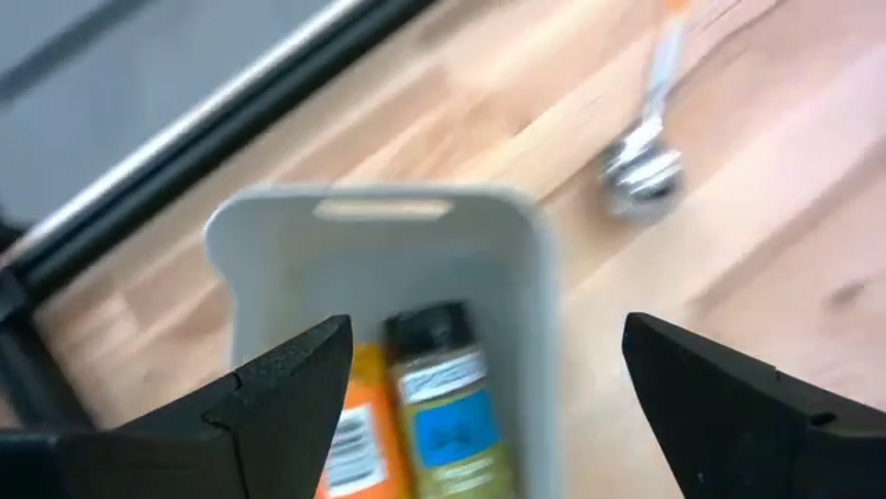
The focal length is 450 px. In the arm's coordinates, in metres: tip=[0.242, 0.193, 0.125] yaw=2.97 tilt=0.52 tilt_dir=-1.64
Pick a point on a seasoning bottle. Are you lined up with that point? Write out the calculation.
Seasoning bottle: at (435, 355)
Going straight down, the gripper lands at: (482, 330)
Gap right in the image ~ -0.021 m
Gap up in the image ~ -0.011 m
Image right, in the arm's axes = (cos(yaw), sin(yaw)) = (cos(2.97), sin(2.97)) = (-0.985, 0.171)
Image up, in the arm's axes = (-sin(yaw), cos(yaw)) = (-0.171, -0.985)
Move = gap right * image right + gap up * image up = -0.021 * (-0.985, 0.171) + (-0.011) * (-0.171, -0.985) = (0.023, 0.007) m
New position = tip + move = (0.242, 0.193) + (0.023, 0.007) = (0.265, 0.200) m
Length of the move = sqrt(0.023**2 + 0.007**2) = 0.024 m
Lined up (within 0.02 m)? 0.024 >= 0.02, so no
